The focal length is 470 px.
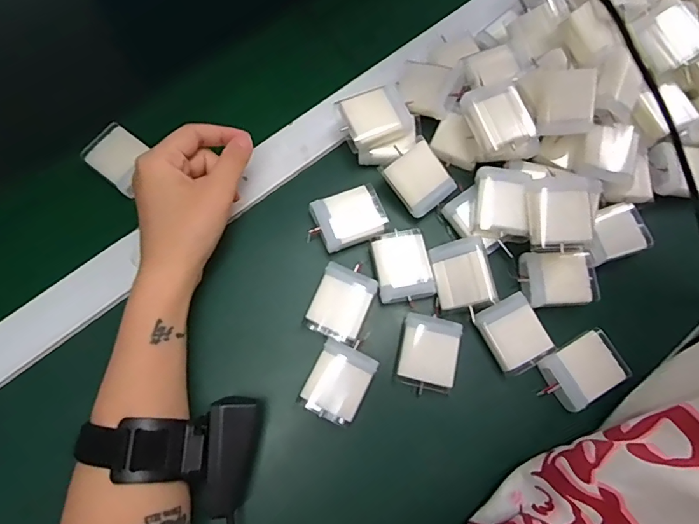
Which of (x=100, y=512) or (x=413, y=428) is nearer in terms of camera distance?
(x=100, y=512)

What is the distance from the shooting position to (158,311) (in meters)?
0.30

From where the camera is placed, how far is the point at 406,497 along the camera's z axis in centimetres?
33.7

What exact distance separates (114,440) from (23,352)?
732 millimetres

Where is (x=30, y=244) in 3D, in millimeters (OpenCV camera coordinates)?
(-456, -25, 669)

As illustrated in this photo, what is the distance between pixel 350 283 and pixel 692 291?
0.933 feet

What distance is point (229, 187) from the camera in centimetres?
32.8

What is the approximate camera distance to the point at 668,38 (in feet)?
1.32

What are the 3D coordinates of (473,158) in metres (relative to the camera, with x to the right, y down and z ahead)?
(0.100, -0.083, 0.375)

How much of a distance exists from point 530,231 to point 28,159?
694 millimetres

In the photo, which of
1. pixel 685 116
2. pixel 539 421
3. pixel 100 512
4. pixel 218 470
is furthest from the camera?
pixel 685 116

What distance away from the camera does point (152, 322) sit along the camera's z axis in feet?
0.97

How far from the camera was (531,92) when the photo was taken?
0.37 m

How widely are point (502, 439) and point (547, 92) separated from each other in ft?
0.86

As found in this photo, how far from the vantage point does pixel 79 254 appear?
28.28 inches

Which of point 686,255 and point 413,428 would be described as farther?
point 686,255

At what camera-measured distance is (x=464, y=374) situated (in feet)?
1.15

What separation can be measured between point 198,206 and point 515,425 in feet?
0.90

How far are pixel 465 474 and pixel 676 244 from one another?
0.839ft

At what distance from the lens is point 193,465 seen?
29.1cm

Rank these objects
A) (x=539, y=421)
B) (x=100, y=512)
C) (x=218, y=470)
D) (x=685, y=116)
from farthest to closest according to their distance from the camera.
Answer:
(x=685, y=116) → (x=539, y=421) → (x=218, y=470) → (x=100, y=512)

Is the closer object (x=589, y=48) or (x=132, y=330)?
(x=132, y=330)

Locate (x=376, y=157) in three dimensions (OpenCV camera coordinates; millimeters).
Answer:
(22, -84, 376)
